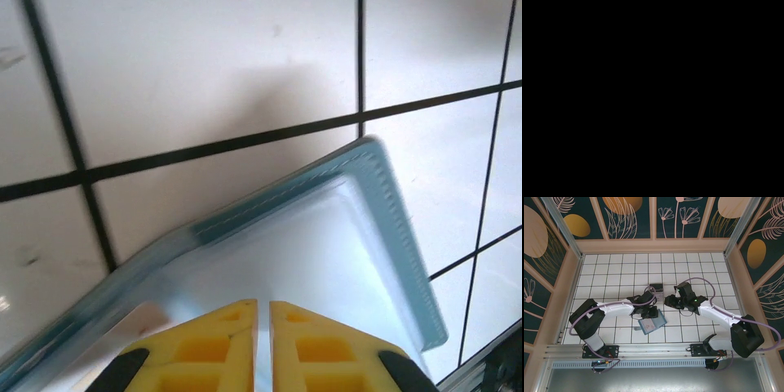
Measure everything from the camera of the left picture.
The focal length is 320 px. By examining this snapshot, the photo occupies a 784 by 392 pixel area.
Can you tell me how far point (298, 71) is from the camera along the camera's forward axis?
108 millimetres

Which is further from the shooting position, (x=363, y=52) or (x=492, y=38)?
(x=492, y=38)

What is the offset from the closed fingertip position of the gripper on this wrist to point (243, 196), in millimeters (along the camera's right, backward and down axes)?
(-7, -16, -35)

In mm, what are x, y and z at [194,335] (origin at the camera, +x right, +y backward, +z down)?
(-14, -70, 30)

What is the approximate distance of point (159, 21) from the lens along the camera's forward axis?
3.32 inches

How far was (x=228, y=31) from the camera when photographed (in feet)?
0.307

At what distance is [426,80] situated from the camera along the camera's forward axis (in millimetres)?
139

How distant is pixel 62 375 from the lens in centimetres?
9.1

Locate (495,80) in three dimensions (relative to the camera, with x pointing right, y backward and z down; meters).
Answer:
(0.121, -0.164, -0.060)

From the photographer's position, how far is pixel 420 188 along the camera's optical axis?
0.158m

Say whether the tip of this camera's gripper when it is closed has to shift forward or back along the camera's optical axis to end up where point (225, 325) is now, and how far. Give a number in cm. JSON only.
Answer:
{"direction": "back", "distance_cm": 2.0}

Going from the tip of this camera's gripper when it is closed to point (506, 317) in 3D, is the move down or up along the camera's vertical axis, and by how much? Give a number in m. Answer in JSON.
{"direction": "down", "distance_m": 0.062}

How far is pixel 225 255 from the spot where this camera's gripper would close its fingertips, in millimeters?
21

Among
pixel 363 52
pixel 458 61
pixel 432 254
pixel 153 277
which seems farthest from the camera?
pixel 432 254

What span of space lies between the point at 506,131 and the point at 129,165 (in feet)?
0.663

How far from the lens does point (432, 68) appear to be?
13.9 cm

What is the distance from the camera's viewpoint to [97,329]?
93 mm

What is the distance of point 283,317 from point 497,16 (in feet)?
0.566

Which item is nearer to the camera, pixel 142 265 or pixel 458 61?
pixel 142 265

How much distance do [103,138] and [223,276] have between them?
0.169 ft

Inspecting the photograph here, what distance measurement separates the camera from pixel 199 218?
10.3 centimetres

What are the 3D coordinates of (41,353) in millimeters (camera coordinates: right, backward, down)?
(-61, -89, 43)

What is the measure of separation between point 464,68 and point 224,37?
121 mm

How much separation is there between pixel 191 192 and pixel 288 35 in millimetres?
59

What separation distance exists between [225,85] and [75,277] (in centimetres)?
7.1

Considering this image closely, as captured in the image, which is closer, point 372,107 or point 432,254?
point 372,107

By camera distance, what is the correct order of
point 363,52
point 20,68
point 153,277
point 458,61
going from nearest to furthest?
point 20,68
point 153,277
point 363,52
point 458,61
